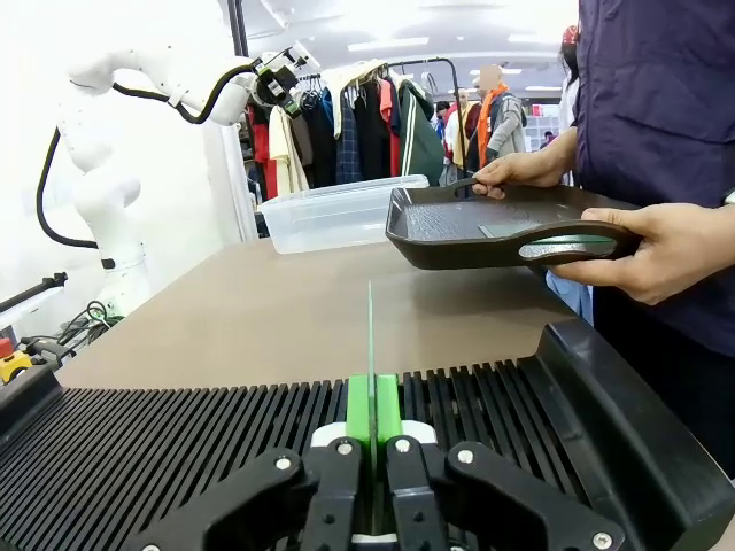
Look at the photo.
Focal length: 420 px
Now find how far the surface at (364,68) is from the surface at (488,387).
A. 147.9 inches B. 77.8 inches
B
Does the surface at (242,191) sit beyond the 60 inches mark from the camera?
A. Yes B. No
A
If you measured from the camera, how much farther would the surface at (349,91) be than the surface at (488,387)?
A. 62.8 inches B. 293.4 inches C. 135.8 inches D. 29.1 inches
A
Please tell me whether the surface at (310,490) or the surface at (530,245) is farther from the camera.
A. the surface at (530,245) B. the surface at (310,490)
A
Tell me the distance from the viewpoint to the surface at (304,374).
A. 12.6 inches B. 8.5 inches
A
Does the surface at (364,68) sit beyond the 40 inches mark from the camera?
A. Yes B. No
A
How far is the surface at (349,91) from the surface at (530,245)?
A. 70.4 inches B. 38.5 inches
A
